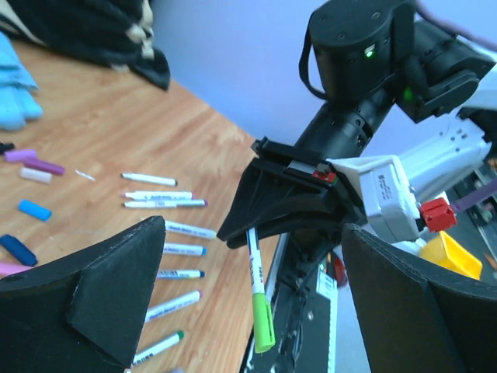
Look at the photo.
Still short of the pink cap at (12, 155) after the jaws advance 100mm straight ahead?
A. Yes
B. No
Answer: A
What's the horizontal offset of the pink cap at (12, 155) from the tool tip in this view?
A. right 289mm
B. left 289mm
Answer: B
Lateral shift needed to align the end effector with the lime marker at (262, 315)? No need to be exact.
Answer: Right 8mm
